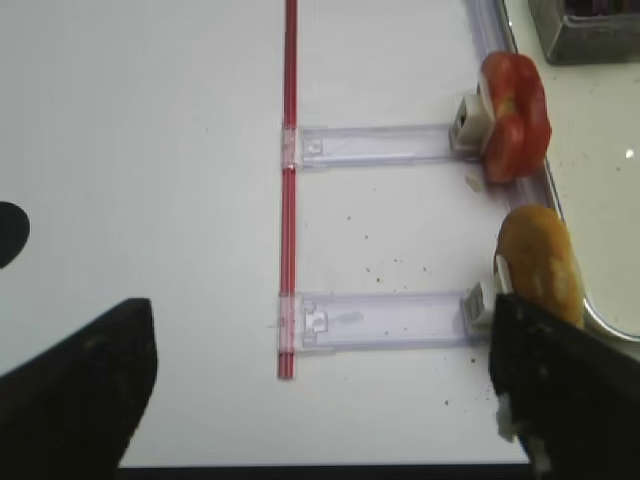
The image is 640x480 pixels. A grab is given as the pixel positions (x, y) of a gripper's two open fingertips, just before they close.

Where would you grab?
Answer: [[442, 124], [552, 122]]

